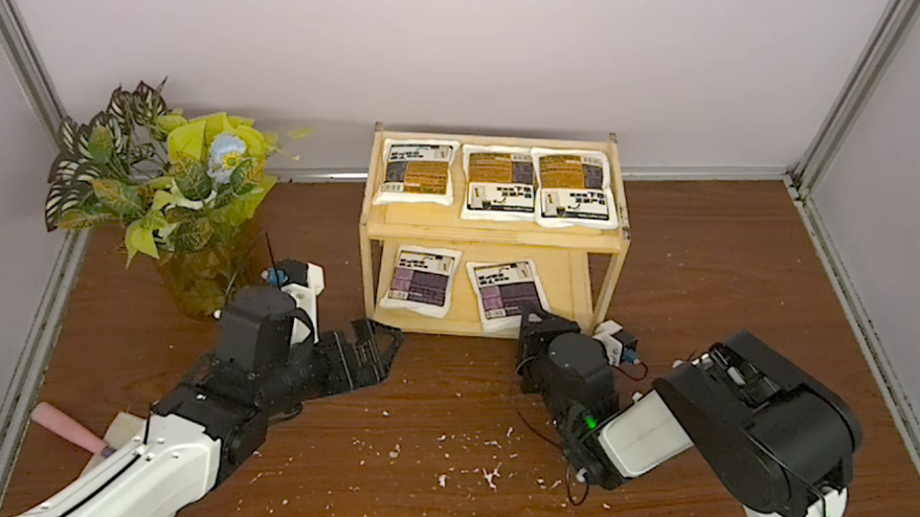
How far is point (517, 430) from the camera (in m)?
0.959
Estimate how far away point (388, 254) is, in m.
1.112
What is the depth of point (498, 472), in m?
0.921
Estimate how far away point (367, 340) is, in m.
0.765
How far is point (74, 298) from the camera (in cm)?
113.4
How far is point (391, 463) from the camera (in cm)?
93.3
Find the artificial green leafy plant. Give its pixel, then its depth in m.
(152, 172), 1.007 m
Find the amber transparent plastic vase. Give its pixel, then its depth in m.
(205, 266), 1.079 m
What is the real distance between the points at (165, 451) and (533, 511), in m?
0.486
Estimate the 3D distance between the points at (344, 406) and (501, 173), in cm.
36.2
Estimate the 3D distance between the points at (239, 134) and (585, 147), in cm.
43.7
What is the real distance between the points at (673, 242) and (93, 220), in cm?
82.6
